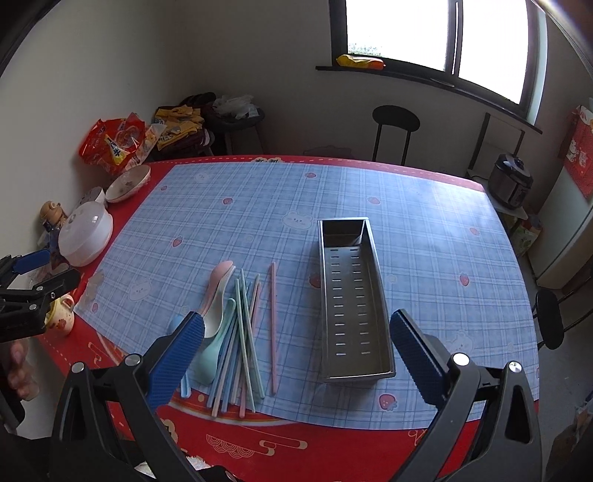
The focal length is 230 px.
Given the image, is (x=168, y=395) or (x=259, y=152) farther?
(x=259, y=152)

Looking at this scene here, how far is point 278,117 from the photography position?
47.47 inches

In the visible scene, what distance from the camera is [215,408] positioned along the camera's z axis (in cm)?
25.5

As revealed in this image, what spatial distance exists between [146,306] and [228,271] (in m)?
0.19

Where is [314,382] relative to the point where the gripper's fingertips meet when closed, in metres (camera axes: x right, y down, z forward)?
(0.027, 0.156, 0.154)

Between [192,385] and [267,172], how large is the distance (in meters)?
0.54

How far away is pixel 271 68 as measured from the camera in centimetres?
97.5

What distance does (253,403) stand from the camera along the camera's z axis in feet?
0.85

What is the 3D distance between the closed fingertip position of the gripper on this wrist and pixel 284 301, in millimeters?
247

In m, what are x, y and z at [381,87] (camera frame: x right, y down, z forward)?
(0.468, -0.856, 0.942)

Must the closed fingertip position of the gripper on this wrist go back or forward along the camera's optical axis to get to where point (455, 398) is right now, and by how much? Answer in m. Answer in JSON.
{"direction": "back", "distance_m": 0.084}

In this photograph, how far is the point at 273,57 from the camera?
0.93 meters

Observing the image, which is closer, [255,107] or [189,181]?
[189,181]

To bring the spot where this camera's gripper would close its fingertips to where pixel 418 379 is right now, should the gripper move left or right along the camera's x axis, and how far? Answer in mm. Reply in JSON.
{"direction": "right", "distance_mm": 51}

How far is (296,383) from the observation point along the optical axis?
0.932 feet

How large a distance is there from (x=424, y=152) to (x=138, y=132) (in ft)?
4.97

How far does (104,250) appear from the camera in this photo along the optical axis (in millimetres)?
480

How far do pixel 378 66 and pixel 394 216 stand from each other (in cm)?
96.0

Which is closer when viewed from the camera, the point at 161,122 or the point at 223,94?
the point at 161,122

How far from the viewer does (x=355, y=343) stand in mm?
315

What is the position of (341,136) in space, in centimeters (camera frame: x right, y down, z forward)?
(27.5, -65.6, 122.6)

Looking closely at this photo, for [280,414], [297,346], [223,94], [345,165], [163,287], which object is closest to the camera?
[280,414]

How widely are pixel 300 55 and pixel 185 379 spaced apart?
138.4 cm

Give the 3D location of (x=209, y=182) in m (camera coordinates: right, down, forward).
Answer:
(-0.246, -0.185, 0.609)

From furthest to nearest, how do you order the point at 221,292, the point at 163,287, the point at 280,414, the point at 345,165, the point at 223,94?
the point at 223,94
the point at 345,165
the point at 163,287
the point at 221,292
the point at 280,414

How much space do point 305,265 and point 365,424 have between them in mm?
287

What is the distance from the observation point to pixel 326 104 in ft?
3.59
